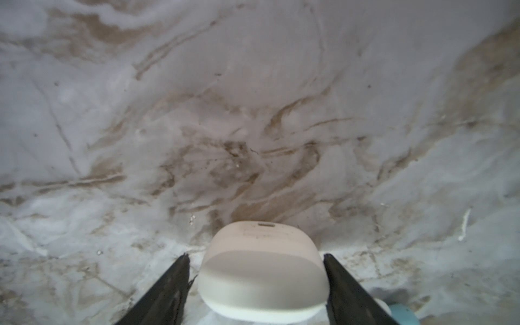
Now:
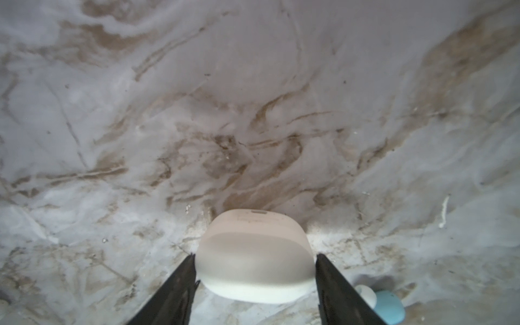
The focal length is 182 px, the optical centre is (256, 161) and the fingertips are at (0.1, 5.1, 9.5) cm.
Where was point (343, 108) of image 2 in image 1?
[366, 114]
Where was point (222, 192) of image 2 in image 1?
[231, 202]
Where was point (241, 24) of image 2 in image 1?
[258, 18]
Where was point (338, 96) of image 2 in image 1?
[361, 101]
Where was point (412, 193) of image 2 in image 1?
[433, 205]
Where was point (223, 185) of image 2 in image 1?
[232, 195]
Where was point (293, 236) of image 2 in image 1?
[304, 252]
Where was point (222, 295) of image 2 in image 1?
[226, 315]
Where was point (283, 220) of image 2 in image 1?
[294, 233]
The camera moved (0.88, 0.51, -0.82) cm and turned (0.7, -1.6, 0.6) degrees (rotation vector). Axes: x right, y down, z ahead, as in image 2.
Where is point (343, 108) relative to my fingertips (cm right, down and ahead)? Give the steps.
Same point in image 1: (366, 114)
Lens distortion: small
Corrected for the turn = (366, 114) rotated by (-0.7, 1.6, -0.6) degrees = (372, 114)
Disparity in x = 372 - 343 = 29 px
Pixels from centre = 372 - 256 = 116 px
Depth = (focal length * move right - pixels from centre * move ahead) / disparity = (182 * 0.88 - 116 * (-0.82)) / 29 = (160.16 - (-95.12)) / 29 = 255.28 / 29 = 8.8 cm
Right of the camera ~ 4.2 cm
Down from the camera ~ -2.4 cm
Offset = (right, down, depth) - fingertips = (4.2, -2.4, 8.8) - (0.1, 5.1, 9.5) = (4.1, -7.5, -0.7) cm
Is that point where the fingertips would close? no
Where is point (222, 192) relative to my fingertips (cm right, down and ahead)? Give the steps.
Same point in image 1: (231, 202)
Lens distortion: small, but non-square pixels can throw off triangulation
Depth ~ 10.5 cm
Right of the camera = (x - centre x) * depth / focal length = (222 - 256) * 10.5 / 182 = -2.0 cm
Down from the camera = (y - centre y) * depth / focal length = (192 - 161) * 10.5 / 182 = 1.8 cm
Offset = (right, down, depth) - fingertips = (-2.0, 1.8, 10.5) - (0.1, 5.1, 9.5) = (-2.1, -3.3, 1.0) cm
Is that point where the fingertips would close? no
